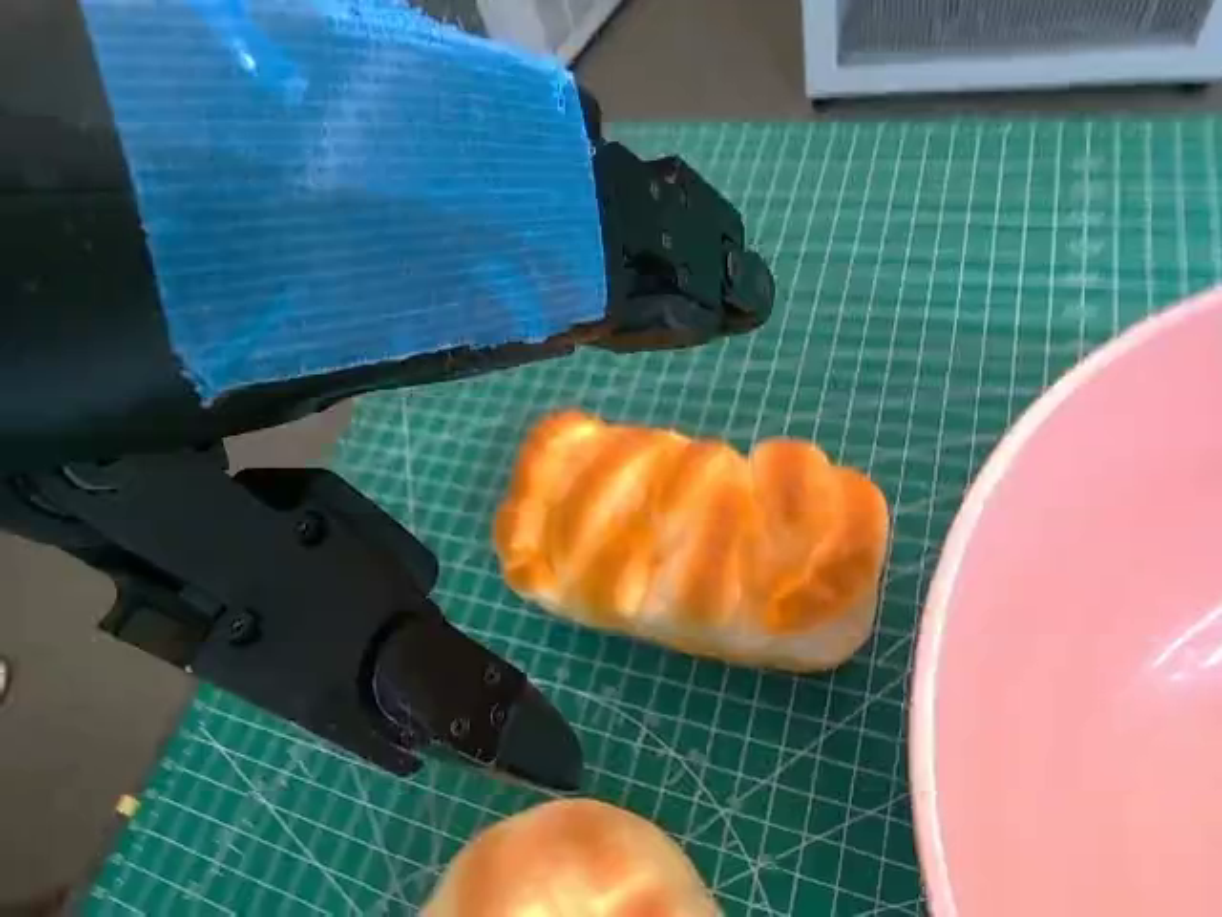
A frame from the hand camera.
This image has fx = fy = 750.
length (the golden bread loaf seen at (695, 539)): 10.7 cm
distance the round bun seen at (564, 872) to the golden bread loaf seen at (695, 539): 8.3 cm
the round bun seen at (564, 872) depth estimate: 15.9 cm
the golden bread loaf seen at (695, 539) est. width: 5.7 cm
